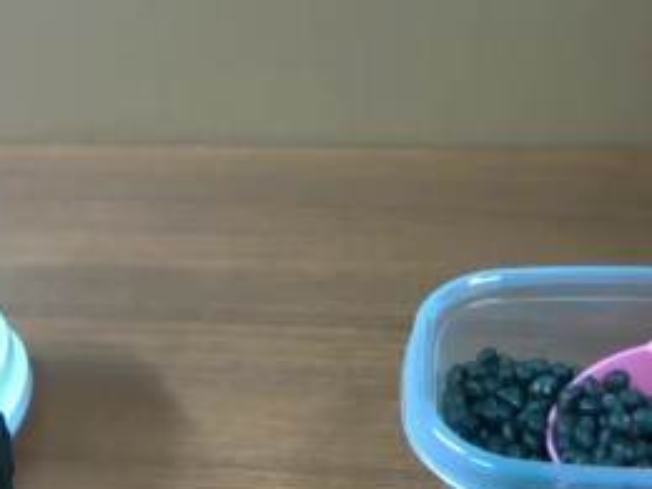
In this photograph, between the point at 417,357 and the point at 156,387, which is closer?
the point at 417,357

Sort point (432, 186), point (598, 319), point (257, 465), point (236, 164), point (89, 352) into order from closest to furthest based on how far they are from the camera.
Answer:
1. point (598, 319)
2. point (257, 465)
3. point (89, 352)
4. point (432, 186)
5. point (236, 164)

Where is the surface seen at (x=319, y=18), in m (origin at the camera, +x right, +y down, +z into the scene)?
(-0.004, -0.167, 0.593)

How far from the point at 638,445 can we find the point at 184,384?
21.3 centimetres

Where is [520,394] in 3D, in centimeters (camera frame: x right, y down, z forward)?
(7.7, 5.9, 32.0)

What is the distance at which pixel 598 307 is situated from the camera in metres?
0.331

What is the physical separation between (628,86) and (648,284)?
12.09 inches

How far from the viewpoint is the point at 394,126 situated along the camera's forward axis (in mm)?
630

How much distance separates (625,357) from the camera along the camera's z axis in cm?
32.2

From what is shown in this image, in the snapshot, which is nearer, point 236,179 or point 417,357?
point 417,357

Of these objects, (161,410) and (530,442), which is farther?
(161,410)

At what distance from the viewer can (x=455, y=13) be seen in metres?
0.576

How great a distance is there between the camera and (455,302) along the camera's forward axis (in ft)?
1.071

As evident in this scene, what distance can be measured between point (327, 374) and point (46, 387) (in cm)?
13.5

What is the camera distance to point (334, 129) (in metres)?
0.639

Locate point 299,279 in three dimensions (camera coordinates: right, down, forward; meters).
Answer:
(-0.014, 0.019, 0.476)

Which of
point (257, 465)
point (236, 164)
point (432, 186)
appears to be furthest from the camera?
point (236, 164)

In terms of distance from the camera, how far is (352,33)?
59.6 centimetres

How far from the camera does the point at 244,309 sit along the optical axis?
1.495ft

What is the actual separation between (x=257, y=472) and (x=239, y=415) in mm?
37

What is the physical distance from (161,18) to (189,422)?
0.344m

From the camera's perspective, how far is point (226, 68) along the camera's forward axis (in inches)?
24.61

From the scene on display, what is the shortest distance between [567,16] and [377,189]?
188 millimetres
